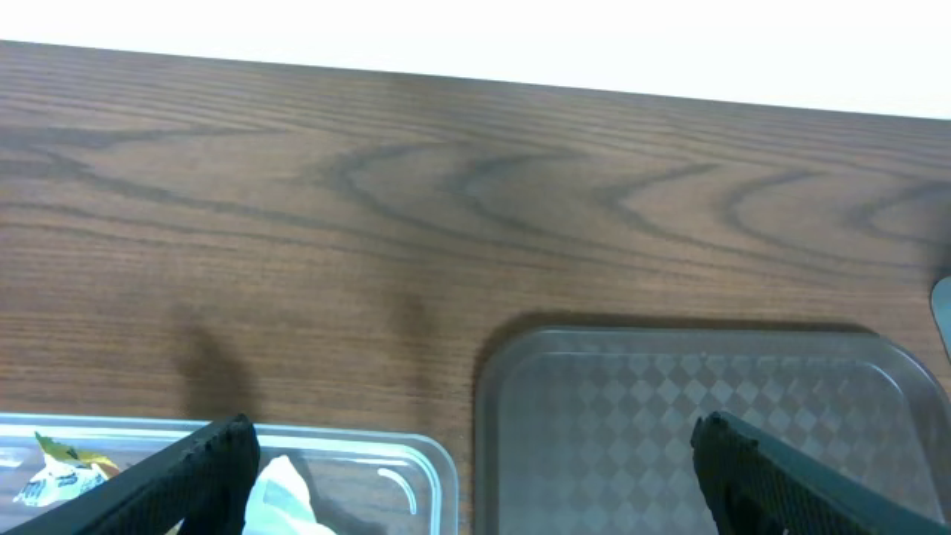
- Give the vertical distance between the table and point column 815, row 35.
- Measured up from the table, point column 815, row 35 is at 69 millimetres.
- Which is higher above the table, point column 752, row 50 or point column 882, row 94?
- The one that's higher is point column 752, row 50.
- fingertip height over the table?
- To bring its tips level with the table, the hand must descend 201 millimetres.
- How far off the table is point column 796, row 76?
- Point column 796, row 76 is 31 millimetres above the table.
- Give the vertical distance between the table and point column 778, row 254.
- Measured up from the table, point column 778, row 254 is at 0 millimetres.
